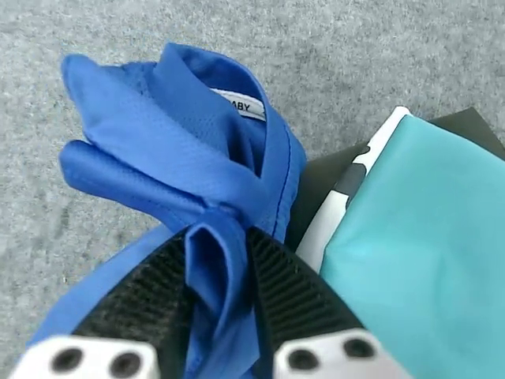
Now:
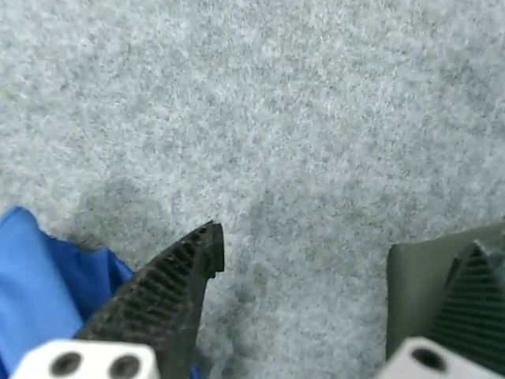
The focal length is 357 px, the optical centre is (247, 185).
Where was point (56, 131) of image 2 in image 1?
[55, 134]
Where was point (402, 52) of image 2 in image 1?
[267, 47]
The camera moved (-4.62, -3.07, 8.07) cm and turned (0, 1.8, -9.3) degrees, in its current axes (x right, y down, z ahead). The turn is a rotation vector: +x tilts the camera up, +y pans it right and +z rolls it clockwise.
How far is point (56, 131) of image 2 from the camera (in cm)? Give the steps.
Match in image 1: (55, 134)
Lens distortion: small
Without the rotation = (55, 134) rotated by (0, -1.8, 9.3) degrees = (51, 101)
Parallax in y = 101 − 131 = -30 px
Pixels from centre = 101 − 185 = -84 px
Depth = (focal length × move down − pixels from centre × move ahead) / parallax = (357 × (-3.07) − (-84) × 8.07) / (-30) = (-1095.99 − (-677.88)) / (-30) = -418.11 / (-30) = 13.9 cm
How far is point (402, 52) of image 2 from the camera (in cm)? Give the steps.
Match in image 1: (267, 47)
Lens distortion: small
Without the rotation = (267, 47) rotated by (0, -1.8, 9.3) degrees = (278, 51)
Parallax in x = 278 − 402 = -124 px
Pixels from centre = 278 − 247 = 31 px
Depth = (focal length × move right − pixels from centre × move ahead) / parallax = (357 × (-4.62) − 31 × 8.07) / (-124) = (-1649.34 − 250.17) / (-124) = -1899.51 / (-124) = 15.3 cm
